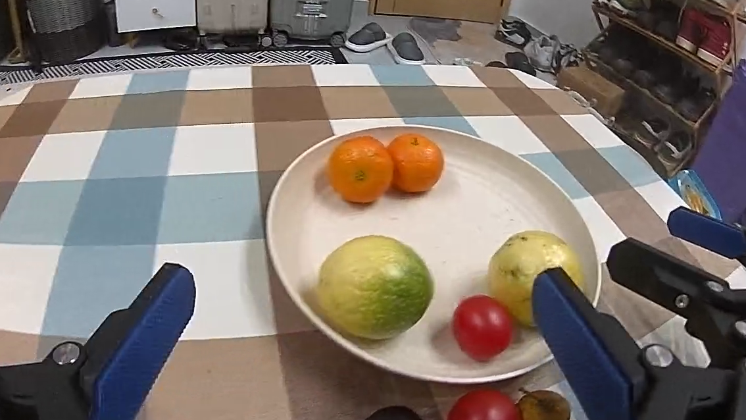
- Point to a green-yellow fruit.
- (375, 286)
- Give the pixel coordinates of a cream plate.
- (506, 199)
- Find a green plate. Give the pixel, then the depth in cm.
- I can't find the green plate in this picture.
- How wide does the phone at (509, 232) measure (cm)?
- There isn't a phone in this view.
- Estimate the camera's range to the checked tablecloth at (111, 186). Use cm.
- 29.5 cm
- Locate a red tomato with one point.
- (483, 326)
